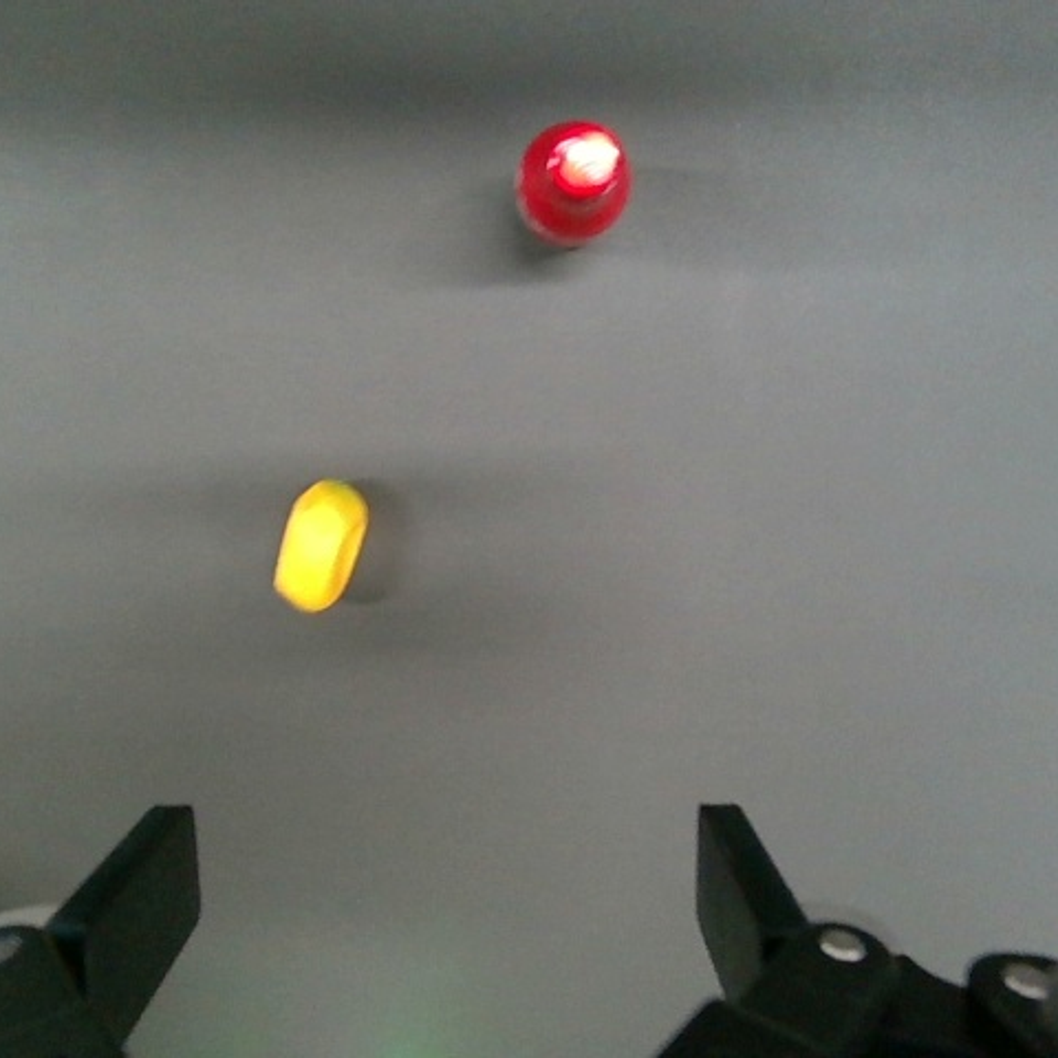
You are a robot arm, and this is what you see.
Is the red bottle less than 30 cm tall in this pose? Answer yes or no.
yes
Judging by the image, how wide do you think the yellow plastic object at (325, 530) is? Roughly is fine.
5 cm
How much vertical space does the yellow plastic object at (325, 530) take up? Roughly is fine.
4 cm
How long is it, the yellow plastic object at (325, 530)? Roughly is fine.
8 cm
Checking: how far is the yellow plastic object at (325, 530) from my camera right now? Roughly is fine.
50 cm
